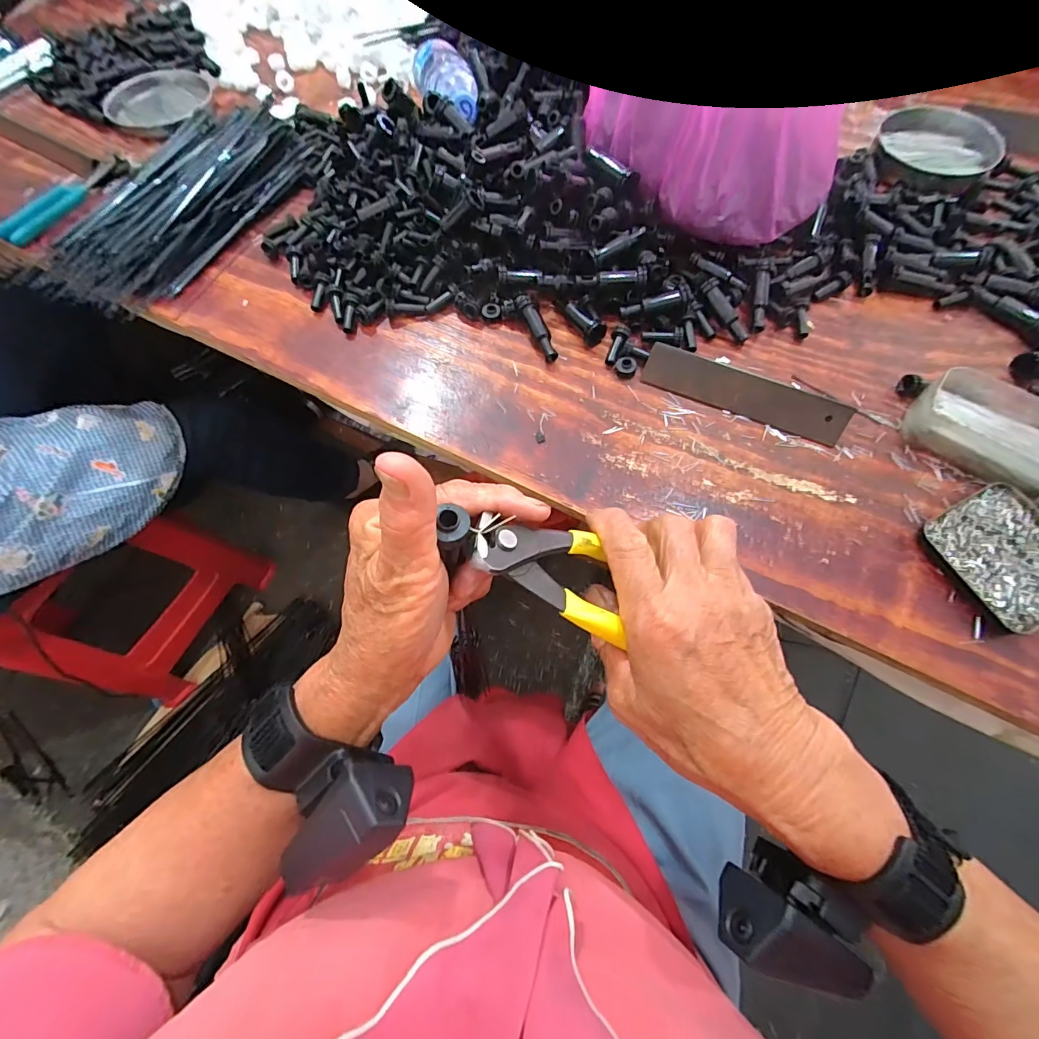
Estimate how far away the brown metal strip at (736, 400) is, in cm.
40.8
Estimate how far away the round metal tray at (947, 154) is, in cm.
52.0
